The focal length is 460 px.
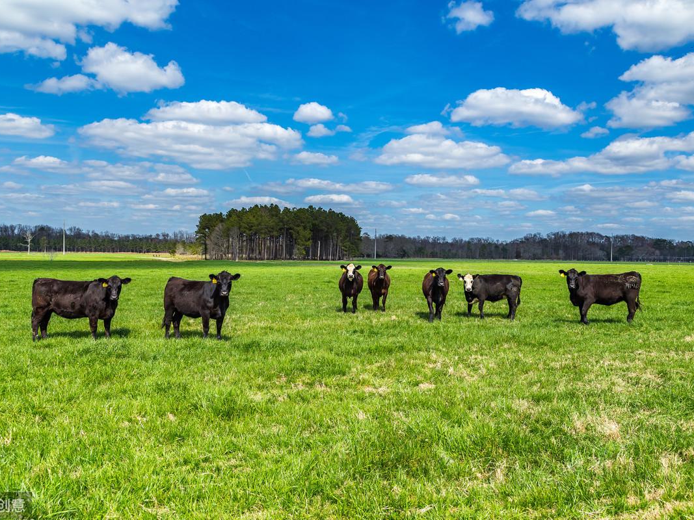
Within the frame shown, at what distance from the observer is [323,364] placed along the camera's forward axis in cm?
907

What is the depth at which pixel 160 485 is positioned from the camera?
443 centimetres

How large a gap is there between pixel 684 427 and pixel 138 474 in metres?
6.35

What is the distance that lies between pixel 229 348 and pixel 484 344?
20.2ft

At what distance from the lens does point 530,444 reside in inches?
208

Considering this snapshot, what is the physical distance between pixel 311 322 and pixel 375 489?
10.6 m

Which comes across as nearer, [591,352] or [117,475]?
[117,475]

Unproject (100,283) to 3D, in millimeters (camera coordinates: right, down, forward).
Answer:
(-6346, 619, 11931)

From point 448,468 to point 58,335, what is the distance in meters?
11.4

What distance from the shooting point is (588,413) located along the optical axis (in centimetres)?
615

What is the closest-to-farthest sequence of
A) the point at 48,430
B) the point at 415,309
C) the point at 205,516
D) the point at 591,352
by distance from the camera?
1. the point at 205,516
2. the point at 48,430
3. the point at 591,352
4. the point at 415,309

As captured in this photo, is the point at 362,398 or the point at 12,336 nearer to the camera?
the point at 362,398

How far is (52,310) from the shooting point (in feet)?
38.2

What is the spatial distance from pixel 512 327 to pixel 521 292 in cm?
1352

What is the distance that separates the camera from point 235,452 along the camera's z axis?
5228 millimetres

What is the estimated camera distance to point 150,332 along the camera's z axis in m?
12.9

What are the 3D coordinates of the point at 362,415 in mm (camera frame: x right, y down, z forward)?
(212, 2096, 6228)

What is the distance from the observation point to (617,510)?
404cm

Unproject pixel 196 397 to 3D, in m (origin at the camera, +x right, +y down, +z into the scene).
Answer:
(-2.25, 2.05, 6.89)

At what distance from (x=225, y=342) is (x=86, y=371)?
346cm

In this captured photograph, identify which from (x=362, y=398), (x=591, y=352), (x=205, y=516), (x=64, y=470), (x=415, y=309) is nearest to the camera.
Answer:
(x=205, y=516)

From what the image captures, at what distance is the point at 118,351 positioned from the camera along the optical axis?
9805 mm
